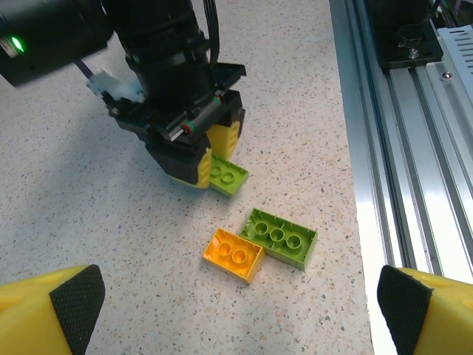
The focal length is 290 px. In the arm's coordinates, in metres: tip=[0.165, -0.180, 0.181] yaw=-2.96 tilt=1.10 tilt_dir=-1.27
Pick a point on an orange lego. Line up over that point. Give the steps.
Orange lego: pixel (235, 255)
Where the gripper would land: (288, 340)
Error right in the picture ≈ -0.041 m
Error up in the picture ≈ 0.066 m
Picture right, in the arm's axes = (cos(yaw), sin(yaw)) = (cos(-2.96), sin(-2.96)) = (-0.984, -0.181)
Picture up, in the arm's axes = (-sin(yaw), cos(yaw)) = (0.181, -0.984)
Move = error right × picture right + error up × picture up = -0.041 × (-0.984, -0.181) + 0.066 × (0.181, -0.984) = (0.052, -0.058) m
New position = tip + move = (0.165, -0.180) + (0.052, -0.058) = (0.217, -0.238) m
Length of the move = √(0.052² + (-0.058)²) = 0.078 m
Lined up before the move (within 0.02 m)? 0.078 ≥ 0.02, so no
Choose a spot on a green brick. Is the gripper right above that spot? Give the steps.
Green brick: pixel (286, 240)
Where the gripper would land: (288, 340)
Error right in the picture ≈ 0.007 m
Error up in the picture ≈ 0.075 m
Picture right, in the arm's axes = (cos(yaw), sin(yaw)) = (cos(-2.96), sin(-2.96)) = (-0.984, -0.181)
Picture up, in the arm's axes = (-sin(yaw), cos(yaw)) = (0.181, -0.984)
Move = error right × picture right + error up × picture up = 0.007 × (-0.984, -0.181) + 0.075 × (0.181, -0.984) = (0.007, -0.075) m
New position = tip + move = (0.165, -0.180) + (0.007, -0.075) = (0.172, -0.255) m
Length of the move = √(0.007² + (-0.075)²) = 0.075 m
Lined up (within 0.02 m)? 0.075 ≥ 0.02, so no
